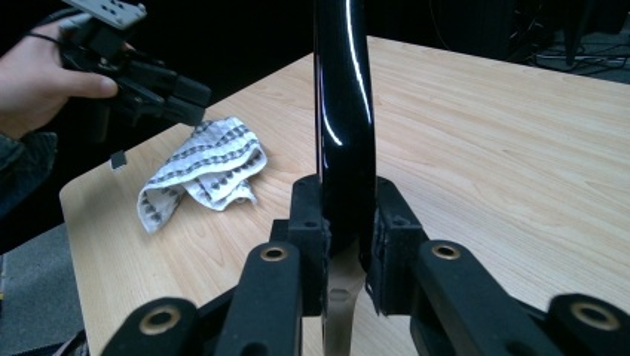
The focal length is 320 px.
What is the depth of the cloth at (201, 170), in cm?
34.3
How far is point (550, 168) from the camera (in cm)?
30.7
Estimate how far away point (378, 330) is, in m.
0.23
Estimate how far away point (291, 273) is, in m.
0.06
